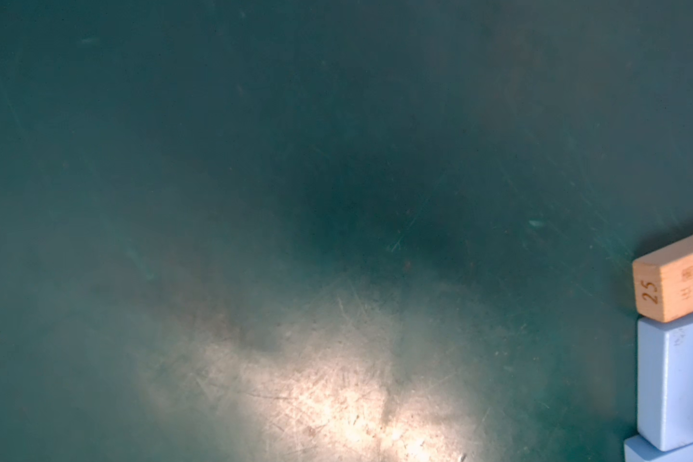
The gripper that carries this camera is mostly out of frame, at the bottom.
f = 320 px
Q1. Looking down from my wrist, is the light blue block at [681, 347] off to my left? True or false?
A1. False

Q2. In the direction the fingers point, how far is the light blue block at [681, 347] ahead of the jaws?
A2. 4.8 cm from the fingertips.

